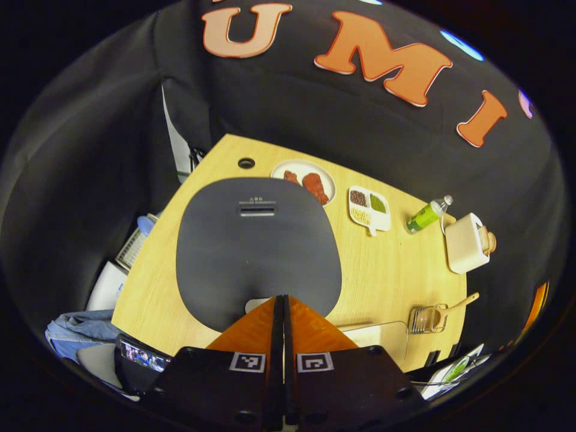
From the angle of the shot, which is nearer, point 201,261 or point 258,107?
point 201,261

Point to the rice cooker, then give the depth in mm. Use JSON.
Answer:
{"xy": [258, 249], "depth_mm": 238}

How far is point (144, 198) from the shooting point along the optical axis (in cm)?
87.1

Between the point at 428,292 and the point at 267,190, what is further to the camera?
the point at 428,292

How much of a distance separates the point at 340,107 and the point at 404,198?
0.465 metres

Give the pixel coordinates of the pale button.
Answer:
[251,304]

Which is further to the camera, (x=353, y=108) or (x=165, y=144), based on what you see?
(x=165, y=144)

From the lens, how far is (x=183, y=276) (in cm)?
19.3

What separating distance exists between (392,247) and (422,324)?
0.930 feet

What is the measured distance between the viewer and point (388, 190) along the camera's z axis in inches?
26.52

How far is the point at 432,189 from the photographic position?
0.611 meters

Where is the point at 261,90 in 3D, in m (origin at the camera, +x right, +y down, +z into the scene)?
(-0.085, -0.507, 0.540)

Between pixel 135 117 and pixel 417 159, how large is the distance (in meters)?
1.126

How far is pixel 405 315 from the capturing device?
390 mm

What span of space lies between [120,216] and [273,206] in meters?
0.917

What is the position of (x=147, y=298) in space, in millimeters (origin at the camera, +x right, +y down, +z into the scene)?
(-299, 200, 292)

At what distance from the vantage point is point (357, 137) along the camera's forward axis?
23.16 inches

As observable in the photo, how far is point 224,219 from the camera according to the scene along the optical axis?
253 mm

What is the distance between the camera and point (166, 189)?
107.7cm
